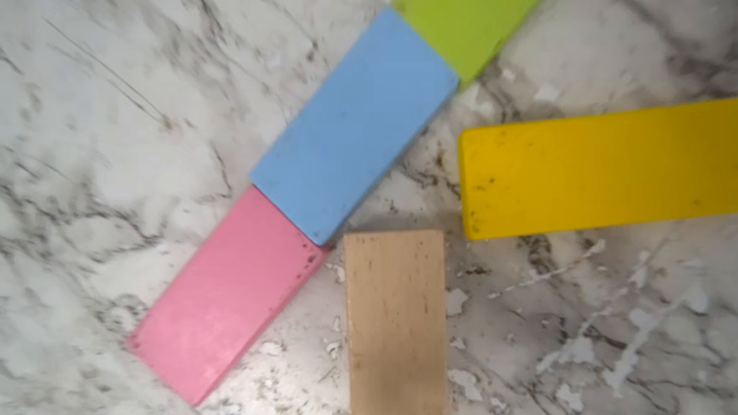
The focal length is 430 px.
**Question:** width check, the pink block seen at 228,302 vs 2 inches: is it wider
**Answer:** No.

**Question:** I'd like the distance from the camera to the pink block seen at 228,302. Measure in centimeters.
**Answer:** 12.6 centimeters.

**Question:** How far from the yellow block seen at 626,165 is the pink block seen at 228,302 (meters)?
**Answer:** 0.119 meters.

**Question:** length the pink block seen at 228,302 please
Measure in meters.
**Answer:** 0.059 meters.

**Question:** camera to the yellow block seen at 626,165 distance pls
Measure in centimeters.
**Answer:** 12.1 centimeters.

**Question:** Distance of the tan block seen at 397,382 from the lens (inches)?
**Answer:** 5.0 inches.

